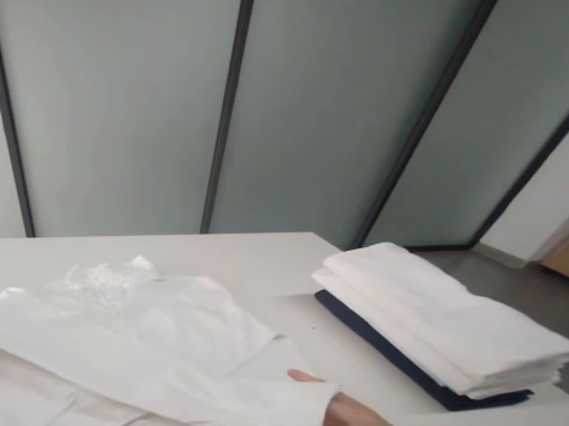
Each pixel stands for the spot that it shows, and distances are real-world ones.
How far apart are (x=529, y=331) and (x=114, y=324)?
0.51 m

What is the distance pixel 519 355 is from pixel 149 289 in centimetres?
50.2

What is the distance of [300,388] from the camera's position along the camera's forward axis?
40.1 centimetres

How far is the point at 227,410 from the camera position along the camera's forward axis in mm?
352

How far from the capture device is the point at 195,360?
1.547 ft

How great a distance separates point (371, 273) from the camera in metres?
0.65

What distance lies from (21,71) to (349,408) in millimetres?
1943

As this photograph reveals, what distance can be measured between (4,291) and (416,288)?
0.64 meters

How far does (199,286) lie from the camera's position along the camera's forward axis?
712mm

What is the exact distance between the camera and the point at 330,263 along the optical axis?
0.71 m

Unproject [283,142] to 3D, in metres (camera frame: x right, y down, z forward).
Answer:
(-0.033, -0.442, 2.217)

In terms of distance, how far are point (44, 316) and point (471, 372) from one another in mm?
572

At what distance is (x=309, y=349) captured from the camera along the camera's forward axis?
1.857 ft

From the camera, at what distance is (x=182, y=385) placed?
390 mm

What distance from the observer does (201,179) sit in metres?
2.17

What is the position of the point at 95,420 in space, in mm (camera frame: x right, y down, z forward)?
(-186, 295, 325)

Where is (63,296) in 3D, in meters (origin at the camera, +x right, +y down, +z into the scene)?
(-0.364, 0.173, 0.573)
